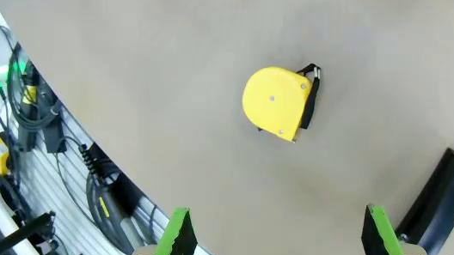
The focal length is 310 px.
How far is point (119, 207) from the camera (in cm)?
49.0
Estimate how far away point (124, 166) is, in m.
0.348
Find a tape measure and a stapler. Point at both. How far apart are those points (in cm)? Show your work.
Tape measure: pixel (279, 103), depth ≈ 27.4 cm
Stapler: pixel (438, 196), depth ≈ 24.8 cm
Offset in the image plane ≈ 16.6 cm
Depth offset = 27.4 - 24.8 = 2.6 cm
Distance = sqrt(offset in the image plane^2 + depth offset^2) = sqrt(16.6^2 + 2.6^2) = 16.8 cm
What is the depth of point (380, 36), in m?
0.268
